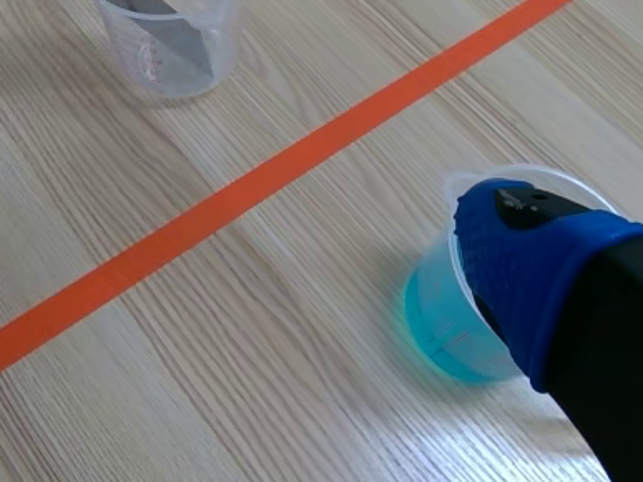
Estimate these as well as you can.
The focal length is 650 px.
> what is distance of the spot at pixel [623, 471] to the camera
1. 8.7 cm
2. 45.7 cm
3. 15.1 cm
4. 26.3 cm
1
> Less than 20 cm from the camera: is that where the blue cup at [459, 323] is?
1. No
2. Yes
1
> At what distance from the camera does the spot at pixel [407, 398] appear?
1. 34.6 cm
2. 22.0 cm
1
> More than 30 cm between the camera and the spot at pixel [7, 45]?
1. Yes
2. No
1
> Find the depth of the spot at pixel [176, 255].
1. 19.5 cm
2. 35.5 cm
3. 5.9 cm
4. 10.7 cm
2
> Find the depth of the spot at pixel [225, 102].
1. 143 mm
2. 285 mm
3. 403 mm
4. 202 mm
3
